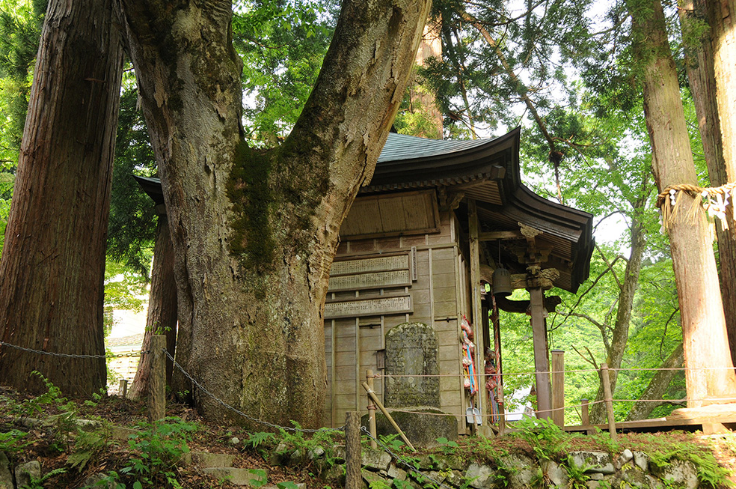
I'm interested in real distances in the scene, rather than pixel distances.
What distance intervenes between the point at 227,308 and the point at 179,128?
1.98 meters

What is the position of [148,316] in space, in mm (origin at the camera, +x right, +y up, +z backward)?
(-3595, -1175, -9811)

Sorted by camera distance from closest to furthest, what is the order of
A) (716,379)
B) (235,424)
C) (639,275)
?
(235,424) → (716,379) → (639,275)

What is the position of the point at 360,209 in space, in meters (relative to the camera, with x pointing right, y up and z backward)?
(-0.11, 0.54, -9.08)

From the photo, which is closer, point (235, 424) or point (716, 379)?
point (235, 424)

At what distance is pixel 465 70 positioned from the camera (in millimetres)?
12207

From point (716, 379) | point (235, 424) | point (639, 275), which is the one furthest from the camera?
point (639, 275)

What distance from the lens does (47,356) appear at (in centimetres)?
623

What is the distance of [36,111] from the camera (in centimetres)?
690

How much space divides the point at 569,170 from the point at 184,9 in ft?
52.6

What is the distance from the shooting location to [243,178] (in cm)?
615

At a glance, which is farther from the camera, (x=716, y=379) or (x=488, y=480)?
(x=716, y=379)

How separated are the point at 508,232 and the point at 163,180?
5.55m

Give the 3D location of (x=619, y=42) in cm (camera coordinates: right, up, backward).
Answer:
(432, 346, -991)

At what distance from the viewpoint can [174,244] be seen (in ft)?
20.4

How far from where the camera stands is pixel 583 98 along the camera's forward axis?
1479cm

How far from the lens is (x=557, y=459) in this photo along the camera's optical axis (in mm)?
6042

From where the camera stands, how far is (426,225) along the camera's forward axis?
29.3 feet

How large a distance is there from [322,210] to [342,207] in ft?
0.91

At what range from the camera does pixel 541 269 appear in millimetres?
10334

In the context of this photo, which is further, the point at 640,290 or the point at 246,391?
the point at 640,290

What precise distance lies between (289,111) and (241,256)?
28.5 feet

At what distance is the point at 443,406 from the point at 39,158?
584 cm
